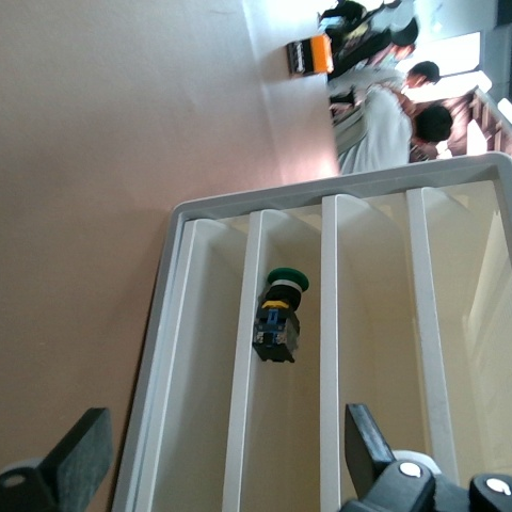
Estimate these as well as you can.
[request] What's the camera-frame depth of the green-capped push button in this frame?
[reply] ~33.9 cm.
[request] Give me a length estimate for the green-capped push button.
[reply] ~8.3 cm.
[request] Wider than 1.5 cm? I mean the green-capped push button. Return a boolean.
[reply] True
